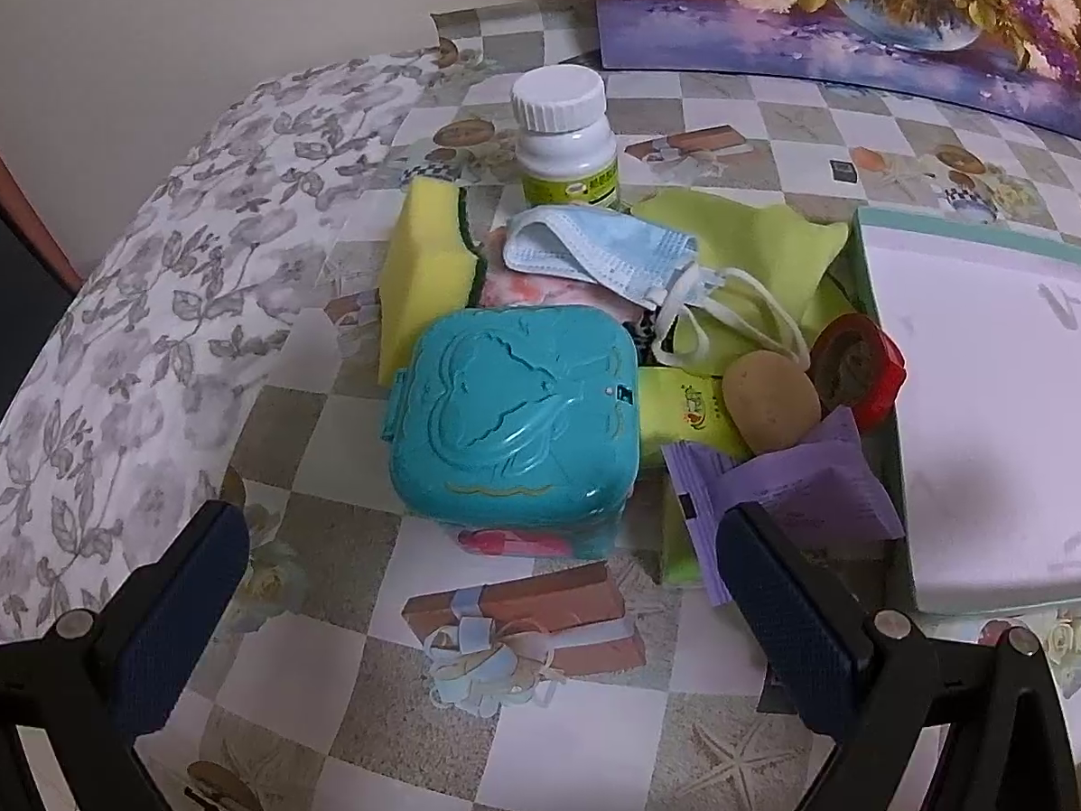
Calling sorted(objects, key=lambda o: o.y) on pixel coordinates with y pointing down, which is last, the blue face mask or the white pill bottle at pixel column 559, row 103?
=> The blue face mask
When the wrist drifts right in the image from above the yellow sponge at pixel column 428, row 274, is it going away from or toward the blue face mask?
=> Toward
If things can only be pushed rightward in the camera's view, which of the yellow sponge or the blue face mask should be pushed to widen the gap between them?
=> The blue face mask
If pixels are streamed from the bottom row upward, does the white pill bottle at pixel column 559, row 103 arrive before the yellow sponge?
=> No
